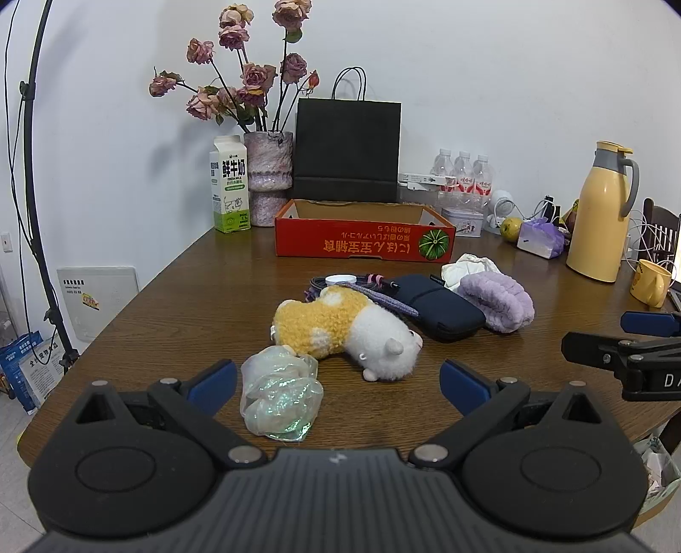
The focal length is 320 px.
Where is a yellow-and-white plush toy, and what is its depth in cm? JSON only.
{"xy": [341, 321], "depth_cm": 28.5}
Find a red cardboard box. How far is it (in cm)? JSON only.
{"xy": [310, 229], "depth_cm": 54.6}
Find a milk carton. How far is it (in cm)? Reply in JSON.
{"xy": [230, 214], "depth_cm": 71.1}
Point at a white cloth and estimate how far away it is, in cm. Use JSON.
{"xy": [469, 263], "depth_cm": 43.0}
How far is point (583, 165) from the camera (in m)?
0.835
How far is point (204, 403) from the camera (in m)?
0.105
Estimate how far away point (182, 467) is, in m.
0.050
